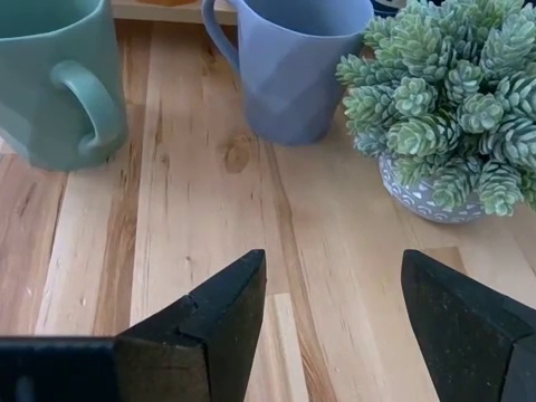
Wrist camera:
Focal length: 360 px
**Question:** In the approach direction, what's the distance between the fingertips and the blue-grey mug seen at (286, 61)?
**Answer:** 14.2 centimetres.

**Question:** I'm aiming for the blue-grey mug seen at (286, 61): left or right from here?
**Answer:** Left.

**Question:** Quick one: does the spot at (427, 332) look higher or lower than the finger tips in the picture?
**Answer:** Lower.

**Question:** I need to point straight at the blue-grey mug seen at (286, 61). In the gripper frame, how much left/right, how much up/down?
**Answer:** Left by 2.3 centimetres / up by 6.2 centimetres.

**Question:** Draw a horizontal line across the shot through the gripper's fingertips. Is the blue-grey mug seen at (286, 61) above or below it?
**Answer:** Above.

